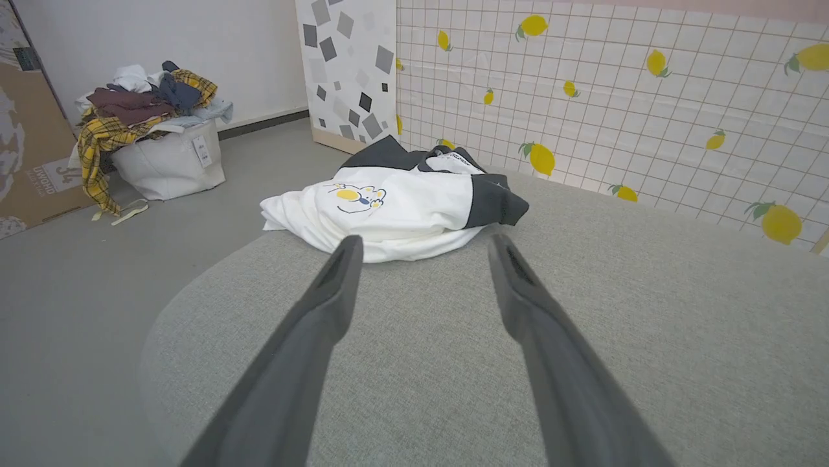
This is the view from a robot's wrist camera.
**Horizontal direction for moving the garment near 416,200 to the white laundry basket near 159,167? (left/right)**
left

**In comparison to the garment near 416,200, how is the white laundry basket near 159,167 placed relative to the camera: closer or farther?**
farther

**Compared with 50 cm, is the white laundry basket near 159,167 wider?**
no

